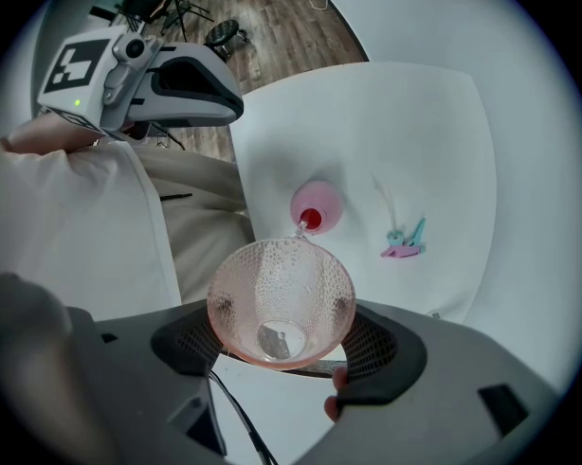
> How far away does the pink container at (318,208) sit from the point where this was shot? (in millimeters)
Looks like 129 millimeters.
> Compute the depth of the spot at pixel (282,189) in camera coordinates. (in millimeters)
I'd estimate 282 millimeters.
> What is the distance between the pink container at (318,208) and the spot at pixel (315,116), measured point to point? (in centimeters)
That's roughly 22.0 centimeters.
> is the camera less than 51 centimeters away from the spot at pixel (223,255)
Yes.
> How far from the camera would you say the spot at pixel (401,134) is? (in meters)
The spot at pixel (401,134) sits about 0.197 meters away.
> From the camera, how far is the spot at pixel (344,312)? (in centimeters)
6.8 centimeters from the camera.
